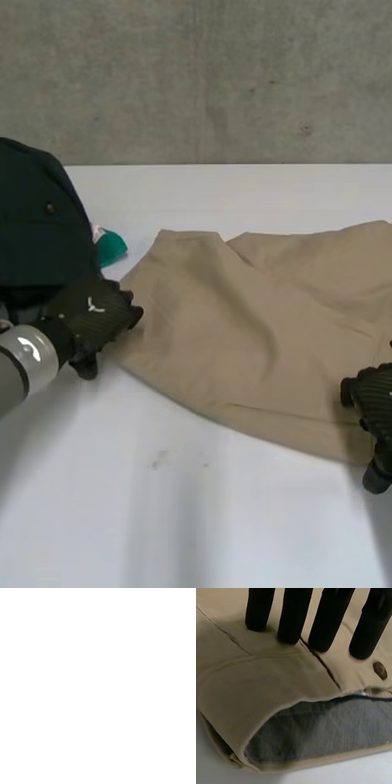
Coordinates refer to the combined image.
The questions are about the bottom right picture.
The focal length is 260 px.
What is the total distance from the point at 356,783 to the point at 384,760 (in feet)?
0.120

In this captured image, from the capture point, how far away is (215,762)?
12.6cm

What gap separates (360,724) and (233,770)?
0.346ft

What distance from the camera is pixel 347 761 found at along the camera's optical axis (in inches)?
6.70

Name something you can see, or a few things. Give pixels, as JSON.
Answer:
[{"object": "small brown button", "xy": [381, 670]}]

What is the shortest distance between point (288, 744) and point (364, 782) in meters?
0.053

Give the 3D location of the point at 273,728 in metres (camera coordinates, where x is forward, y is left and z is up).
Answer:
(0.158, 0.012, -0.025)

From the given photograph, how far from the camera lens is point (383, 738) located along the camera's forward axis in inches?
7.91

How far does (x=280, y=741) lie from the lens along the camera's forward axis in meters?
0.154

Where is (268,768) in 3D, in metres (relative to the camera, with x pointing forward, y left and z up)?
(0.137, 0.013, -0.044)

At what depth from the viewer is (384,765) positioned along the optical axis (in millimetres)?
185

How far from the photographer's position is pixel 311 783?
0.479ft

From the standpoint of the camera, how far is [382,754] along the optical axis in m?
0.192

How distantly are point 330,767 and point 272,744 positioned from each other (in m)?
0.039

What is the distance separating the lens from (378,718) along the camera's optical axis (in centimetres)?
21.3
